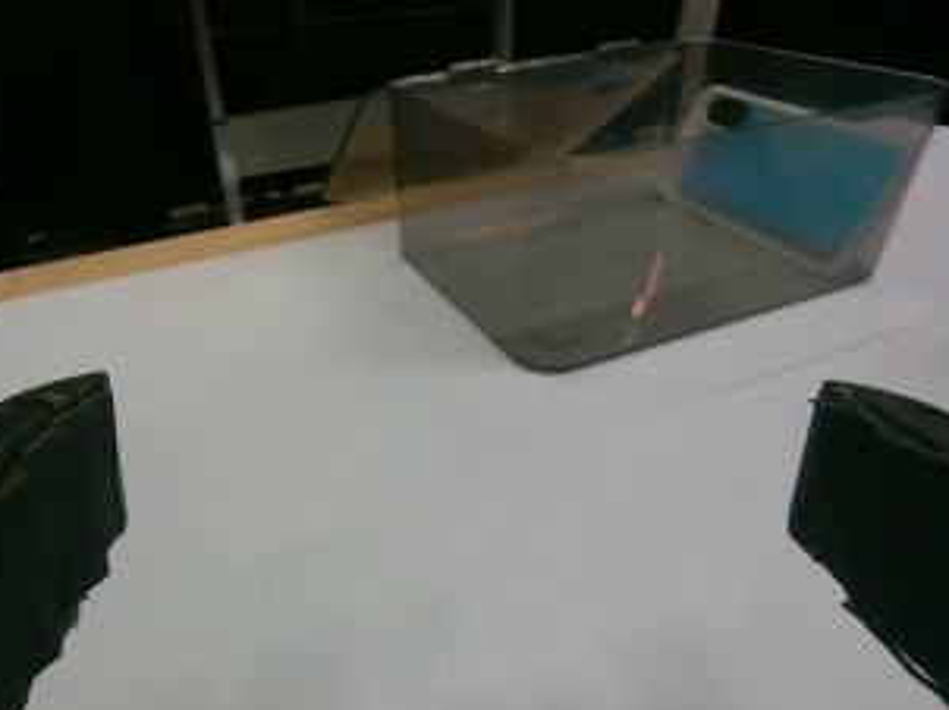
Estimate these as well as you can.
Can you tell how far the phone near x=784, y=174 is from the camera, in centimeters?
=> 29.6 cm.
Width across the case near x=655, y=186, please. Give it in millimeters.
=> 259 mm.
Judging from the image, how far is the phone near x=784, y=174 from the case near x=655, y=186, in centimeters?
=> 7.2 cm.
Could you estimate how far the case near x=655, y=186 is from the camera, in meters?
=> 0.271 m.
